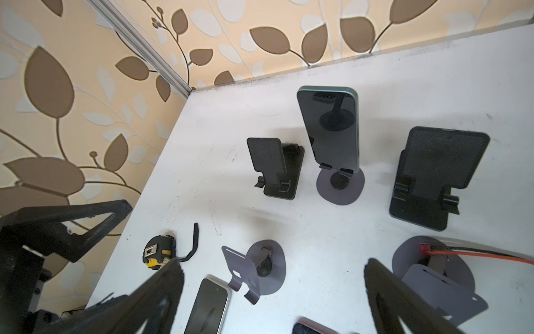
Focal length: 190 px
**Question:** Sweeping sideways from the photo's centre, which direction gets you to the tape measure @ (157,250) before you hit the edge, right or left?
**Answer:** left

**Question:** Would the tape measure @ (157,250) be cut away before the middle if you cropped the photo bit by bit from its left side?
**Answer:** yes

